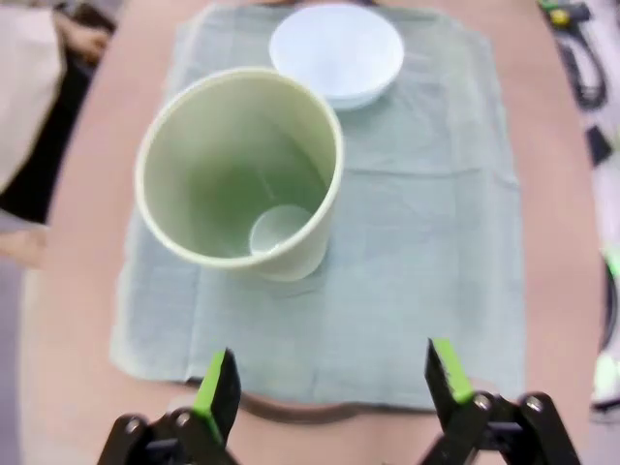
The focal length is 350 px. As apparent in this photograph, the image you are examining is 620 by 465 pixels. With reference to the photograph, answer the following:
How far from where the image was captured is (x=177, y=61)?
1.157 feet

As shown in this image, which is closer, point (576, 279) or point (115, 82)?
point (576, 279)

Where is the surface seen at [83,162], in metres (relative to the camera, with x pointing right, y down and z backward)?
(-0.251, -0.083, -0.331)

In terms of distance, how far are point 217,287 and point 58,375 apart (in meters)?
0.21

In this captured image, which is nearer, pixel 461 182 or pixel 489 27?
pixel 461 182

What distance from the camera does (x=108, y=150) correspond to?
1.088 ft

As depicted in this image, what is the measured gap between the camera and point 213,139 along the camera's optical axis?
18.5cm

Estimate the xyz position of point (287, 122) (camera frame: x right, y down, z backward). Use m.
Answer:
(-0.011, -0.060, -0.177)

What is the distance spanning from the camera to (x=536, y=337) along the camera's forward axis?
265 millimetres

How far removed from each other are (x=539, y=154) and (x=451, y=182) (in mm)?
118

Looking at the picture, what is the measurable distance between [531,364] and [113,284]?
0.39 meters

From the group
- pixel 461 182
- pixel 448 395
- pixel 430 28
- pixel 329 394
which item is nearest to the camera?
pixel 448 395

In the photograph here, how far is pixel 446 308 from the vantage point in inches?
10.75

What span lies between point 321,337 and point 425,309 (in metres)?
0.09

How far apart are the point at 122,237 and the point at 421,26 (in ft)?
1.25

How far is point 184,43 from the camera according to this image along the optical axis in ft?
1.18

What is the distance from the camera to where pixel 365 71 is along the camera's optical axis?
10.60 inches

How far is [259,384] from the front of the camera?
265 mm

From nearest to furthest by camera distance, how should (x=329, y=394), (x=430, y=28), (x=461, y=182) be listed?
(x=329, y=394) → (x=461, y=182) → (x=430, y=28)

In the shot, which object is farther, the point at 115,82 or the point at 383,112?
the point at 115,82

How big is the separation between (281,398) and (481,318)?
17.6 cm

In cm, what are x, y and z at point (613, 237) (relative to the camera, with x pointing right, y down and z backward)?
(48.8, 0.1, -41.4)

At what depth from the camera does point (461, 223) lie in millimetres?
283
